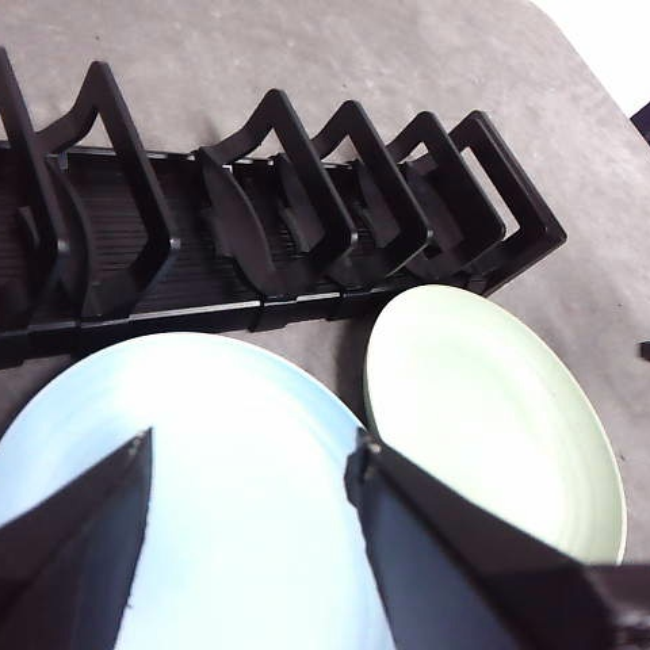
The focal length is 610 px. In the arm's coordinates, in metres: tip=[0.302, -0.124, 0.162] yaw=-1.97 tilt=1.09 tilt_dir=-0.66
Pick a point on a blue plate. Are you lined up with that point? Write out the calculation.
Blue plate: at (205, 394)
Where the gripper would land if lowered straight down: (75, 631)
Error right in the picture ≈ 0.041 m
Error up in the picture ≈ 0.108 m
Picture right, in the arm's axes = (cos(yaw), sin(yaw)) = (cos(-1.97), sin(-1.97)) = (-0.389, -0.921)
Picture up, in the arm's axes = (-sin(yaw), cos(yaw)) = (0.921, -0.389)
Move = error right * picture right + error up * picture up = 0.041 * (-0.389, -0.921) + 0.108 * (0.921, -0.389) = (0.084, -0.080) m
Goal = tip + move = (0.302, -0.124) + (0.084, -0.080) = (0.386, -0.204) m
Distance to move = sqrt(0.084^2 + (-0.080)^2) = 0.116 m
Lined up (within 0.02 m)? 0.116 >= 0.02, so no
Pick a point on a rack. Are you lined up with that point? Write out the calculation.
Rack: at (149, 244)
Where the gripper would land if lowered straight down: (75, 631)
Error right in the picture ≈ -0.011 m, ignoring height (the point only appears right of the landing spot because of the viewpoint)
Error up in the picture ≈ 0.133 m
Picture right, in the arm's axes = (cos(yaw), sin(yaw)) = (cos(-1.97), sin(-1.97)) = (-0.389, -0.921)
Picture up, in the arm's axes = (-sin(yaw), cos(yaw)) = (0.921, -0.389)
Move = error right * picture right + error up * picture up = -0.011 * (-0.389, -0.921) + 0.133 * (0.921, -0.389) = (0.127, -0.042) m
Goal = tip + move = (0.302, -0.124) + (0.127, -0.042) = (0.429, -0.166) m
Distance to move = sqrt(0.127^2 + (-0.042)^2) = 0.134 m
Lined up (within 0.02 m)? 0.134 >= 0.02, so no
